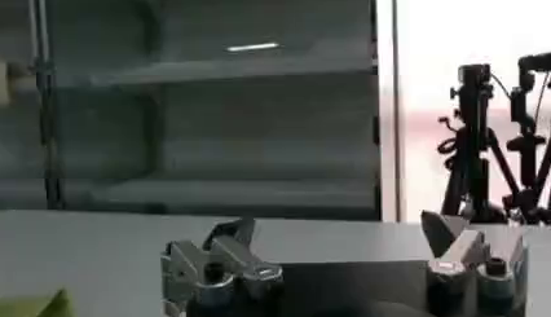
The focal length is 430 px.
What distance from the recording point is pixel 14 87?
1505 millimetres

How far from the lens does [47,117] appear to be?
1.31 meters

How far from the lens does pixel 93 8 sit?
1.43 meters

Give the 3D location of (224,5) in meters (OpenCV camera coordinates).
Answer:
(-0.186, -0.568, 1.604)

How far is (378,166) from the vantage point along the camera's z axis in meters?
1.00

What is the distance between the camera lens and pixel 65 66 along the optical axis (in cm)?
134.3

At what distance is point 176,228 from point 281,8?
1.04 metres

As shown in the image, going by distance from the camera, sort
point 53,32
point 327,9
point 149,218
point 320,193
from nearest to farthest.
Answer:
point 149,218 < point 320,193 < point 53,32 < point 327,9

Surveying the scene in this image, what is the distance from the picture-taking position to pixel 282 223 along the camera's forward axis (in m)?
0.71

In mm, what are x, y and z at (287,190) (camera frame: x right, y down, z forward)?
(39, 90, 1216)

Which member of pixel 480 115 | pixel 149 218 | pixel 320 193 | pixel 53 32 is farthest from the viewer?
pixel 53 32

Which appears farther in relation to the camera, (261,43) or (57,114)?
(261,43)

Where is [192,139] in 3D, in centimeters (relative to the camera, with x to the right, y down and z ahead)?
(-31.0, -7.5, 168.5)

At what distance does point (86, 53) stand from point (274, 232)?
3.441ft

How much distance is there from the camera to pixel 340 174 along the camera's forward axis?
1.37m

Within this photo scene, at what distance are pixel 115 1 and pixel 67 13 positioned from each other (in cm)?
21.6

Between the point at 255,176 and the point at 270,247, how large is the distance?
0.82 metres

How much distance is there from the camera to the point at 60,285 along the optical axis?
0.54 metres

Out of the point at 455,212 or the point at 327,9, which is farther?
the point at 327,9

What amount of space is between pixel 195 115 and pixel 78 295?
120.2cm

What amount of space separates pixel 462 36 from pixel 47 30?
131.9 centimetres

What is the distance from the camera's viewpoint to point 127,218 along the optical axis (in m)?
0.83

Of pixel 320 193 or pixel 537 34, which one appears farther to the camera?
pixel 537 34
